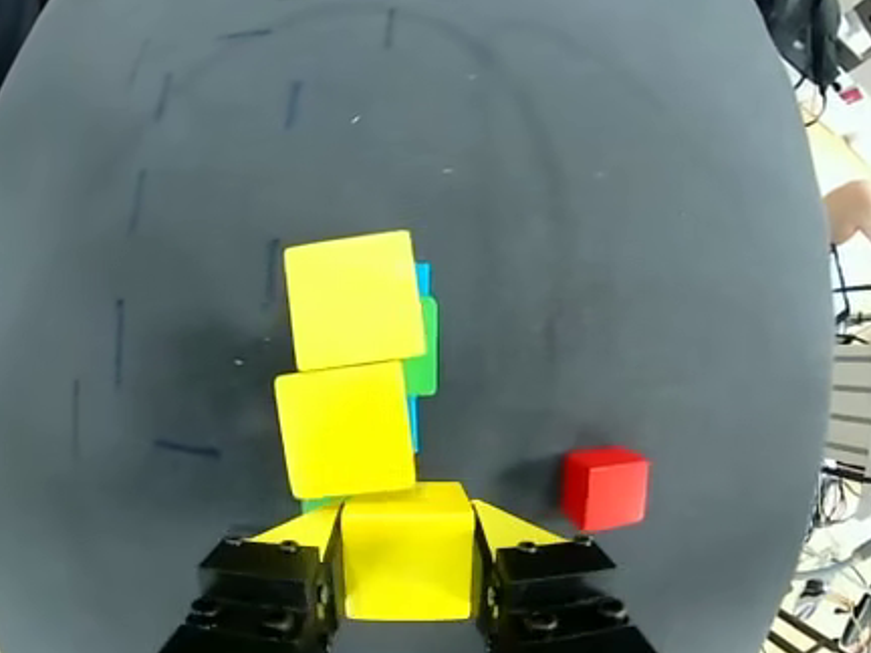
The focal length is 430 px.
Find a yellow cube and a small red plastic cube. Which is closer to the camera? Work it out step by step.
Yellow cube: at (353, 287), depth ≈ 9.9 cm
Small red plastic cube: at (603, 478), depth ≈ 15.8 cm
Depths: 9.9 < 15.8
Closer to the camera: yellow cube
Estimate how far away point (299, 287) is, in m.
0.10
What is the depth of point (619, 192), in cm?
19.1
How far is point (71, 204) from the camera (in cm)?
18.4
